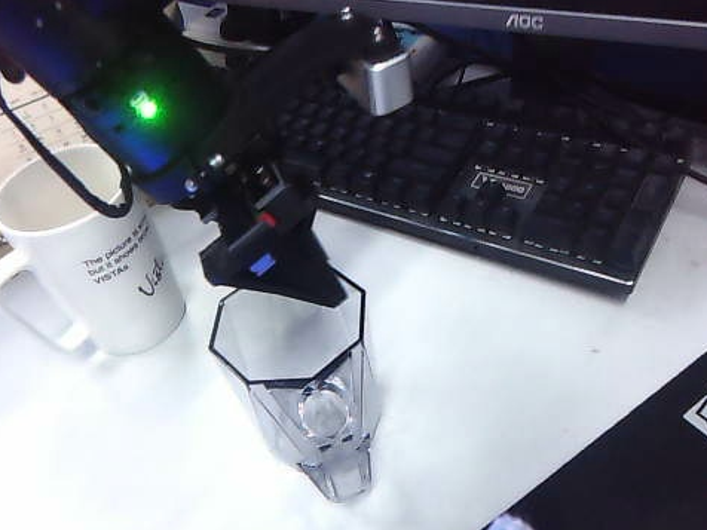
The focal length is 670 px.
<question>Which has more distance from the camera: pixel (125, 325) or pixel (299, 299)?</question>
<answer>Pixel (125, 325)</answer>
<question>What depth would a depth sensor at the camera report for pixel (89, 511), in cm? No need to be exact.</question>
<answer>40 cm</answer>
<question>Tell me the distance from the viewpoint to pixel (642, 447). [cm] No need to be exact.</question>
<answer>37 cm</answer>
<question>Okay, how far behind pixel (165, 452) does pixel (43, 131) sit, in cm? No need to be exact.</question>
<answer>11 cm</answer>
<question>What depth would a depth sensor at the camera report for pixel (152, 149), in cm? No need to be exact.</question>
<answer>28 cm</answer>
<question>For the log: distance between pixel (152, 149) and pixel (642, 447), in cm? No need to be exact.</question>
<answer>30 cm</answer>
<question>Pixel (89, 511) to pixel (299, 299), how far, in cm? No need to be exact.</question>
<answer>19 cm</answer>
